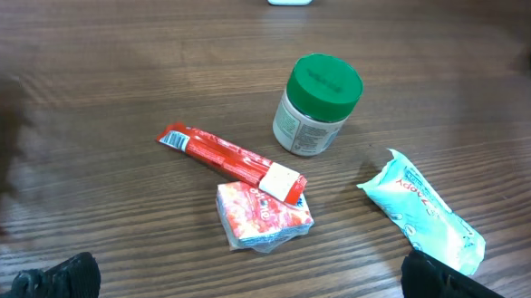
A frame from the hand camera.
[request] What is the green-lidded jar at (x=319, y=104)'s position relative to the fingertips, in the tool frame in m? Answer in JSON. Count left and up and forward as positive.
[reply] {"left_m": -0.058, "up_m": 0.007, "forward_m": 0.177}
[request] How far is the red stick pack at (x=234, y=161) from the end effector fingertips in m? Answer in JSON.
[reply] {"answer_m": 0.172}
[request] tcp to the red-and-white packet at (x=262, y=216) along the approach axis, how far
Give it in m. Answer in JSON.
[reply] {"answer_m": 0.126}
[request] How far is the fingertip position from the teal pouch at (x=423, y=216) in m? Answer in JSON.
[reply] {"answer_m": 0.237}
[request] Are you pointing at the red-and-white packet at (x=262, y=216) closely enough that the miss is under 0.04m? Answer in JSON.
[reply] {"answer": false}
